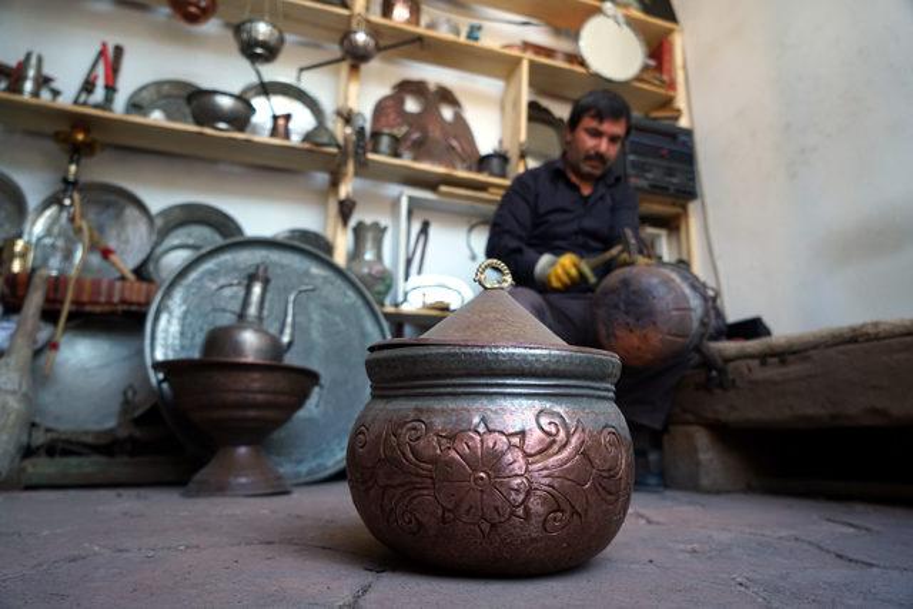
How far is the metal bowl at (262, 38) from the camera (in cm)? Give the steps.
Edges: (234, 39), (285, 39)
Real span parallel to the image plane ≈ 20.9 cm
Apparent span = 285 - 234 = 51 px
Focal length ≈ 590 px
Depth = focal length * real span / apparent span = 590 * 20.9 / 51 = 241.8 cm
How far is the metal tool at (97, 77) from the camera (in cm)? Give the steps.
Edges: (106, 41), (90, 106)
Real span parallel to the image plane ≈ 29.3 cm
Apparent span = sqrt((106 - 90)^2 + (106 - 41)^2) = 67 px
Depth = focal length * real span / apparent span = 590 * 29.3 / 67 = 258.0 cm
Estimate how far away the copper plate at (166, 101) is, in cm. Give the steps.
Edges: (123, 111), (193, 122)
Real span parallel to the image plane ≈ 33.5 cm
Apparent span = sqrt((193 - 123)^2 + (122 - 111)^2) = 71 px
Depth = focal length * real span / apparent span = 590 * 33.5 / 71 = 278.4 cm
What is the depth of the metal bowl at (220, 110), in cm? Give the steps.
Edges: (186, 101), (253, 114)
Real span parallel to the image plane ≈ 29.8 cm
Apparent span = sqrt((253 - 186)^2 + (114 - 101)^2) = 68 px
Depth = focal length * real span / apparent span = 590 * 29.8 / 68 = 258.6 cm
